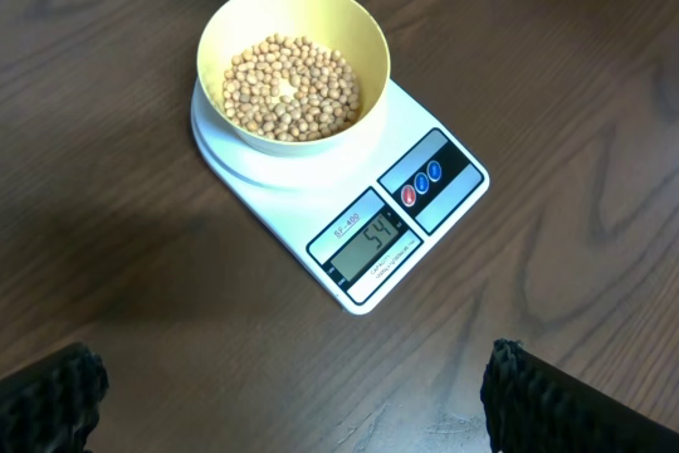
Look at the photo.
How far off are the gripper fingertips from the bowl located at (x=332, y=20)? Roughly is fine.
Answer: Something like 26 cm.
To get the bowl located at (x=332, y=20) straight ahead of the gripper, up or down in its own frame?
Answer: You'd move up.
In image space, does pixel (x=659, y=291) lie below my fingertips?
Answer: No.
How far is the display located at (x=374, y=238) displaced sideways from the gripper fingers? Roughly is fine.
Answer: That's 5 cm to the right.
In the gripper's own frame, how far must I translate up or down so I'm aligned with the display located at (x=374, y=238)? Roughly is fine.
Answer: Go 6 cm down.
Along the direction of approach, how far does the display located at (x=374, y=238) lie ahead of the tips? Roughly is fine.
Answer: Around 18 cm to go.
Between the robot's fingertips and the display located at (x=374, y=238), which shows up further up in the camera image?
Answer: In the camera image, the display located at (x=374, y=238) appears further up.
